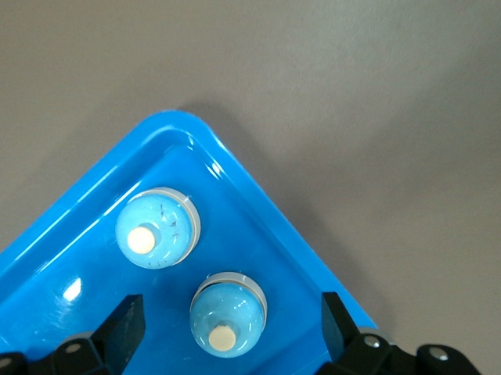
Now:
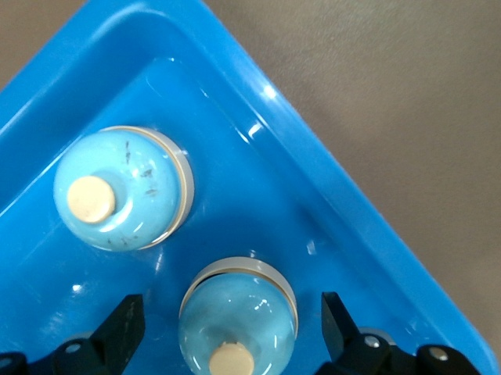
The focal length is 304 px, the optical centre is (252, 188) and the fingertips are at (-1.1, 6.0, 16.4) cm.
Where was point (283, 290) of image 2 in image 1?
[257, 294]
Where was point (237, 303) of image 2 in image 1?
[227, 302]
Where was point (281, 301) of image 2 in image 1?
[255, 302]
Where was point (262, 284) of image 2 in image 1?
[244, 291]
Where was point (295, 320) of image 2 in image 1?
[264, 314]
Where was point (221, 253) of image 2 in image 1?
[219, 269]
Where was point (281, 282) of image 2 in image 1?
[256, 289]
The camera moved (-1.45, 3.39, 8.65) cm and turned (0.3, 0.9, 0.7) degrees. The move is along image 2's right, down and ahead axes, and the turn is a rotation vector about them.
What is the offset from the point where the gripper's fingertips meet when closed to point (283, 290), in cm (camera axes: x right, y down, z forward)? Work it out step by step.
In image 1: (257, 294)
Lens distortion: small
Corrected for the turn = (257, 294) rotated by (-0.3, -0.9, -0.7) degrees = (254, 296)
Parallax in x = 254 - 283 = -29 px
Pixels from centre = 254 - 252 = 2 px
Depth = (focal length * move right - pixels from centre * move ahead) / parallax = (304 * (-1.45) - 2 * 8.65) / (-29) = (-440.8 - 17.3) / (-29) = -458.1 / (-29) = 15.8 cm
Right of the camera = (x - centre x) * depth / focal length = (283 - 252) * 15.8 / 304 = 1.6 cm
Down from the camera = (y - centre y) * depth / focal length = (290 - 188) * 15.8 / 304 = 5.3 cm
From the fingertips = (right, down, depth) - fingertips = (1.6, 5.3, 15.8) - (-1.1, 6.0, 16.4) = (2.7, -0.7, -0.6) cm
If I closed now, would that point be between the fingertips? maybe
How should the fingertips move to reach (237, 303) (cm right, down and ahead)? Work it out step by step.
In image 1: (227, 302)
Lens distortion: small, but the point shifts too little to triangulate reliably
Depth by eye: about 13.8 cm
Right of the camera = (x - centre x) * depth / focal length = (237 - 252) * 13.8 / 304 = -0.7 cm
Down from the camera = (y - centre y) * depth / focal length = (303 - 188) * 13.8 / 304 = 5.2 cm
From the fingertips = (right, down, depth) - fingertips = (-0.7, 5.2, 13.8) - (-1.1, 6.0, 16.4) = (0.4, -0.8, -2.6) cm
If I closed now, would that point be between the fingertips? maybe
